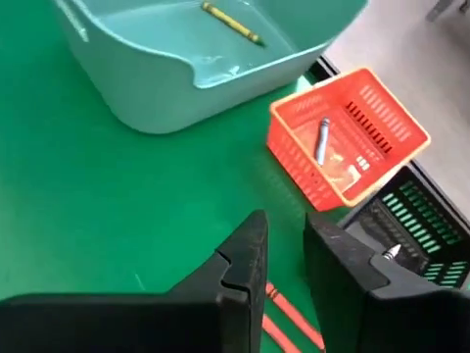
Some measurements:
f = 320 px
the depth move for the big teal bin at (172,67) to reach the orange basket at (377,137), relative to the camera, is farther
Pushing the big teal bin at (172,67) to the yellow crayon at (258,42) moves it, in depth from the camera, farther
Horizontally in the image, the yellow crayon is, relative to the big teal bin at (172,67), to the right.
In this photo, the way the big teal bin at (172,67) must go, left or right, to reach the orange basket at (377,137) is right.
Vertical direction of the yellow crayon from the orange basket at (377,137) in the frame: up
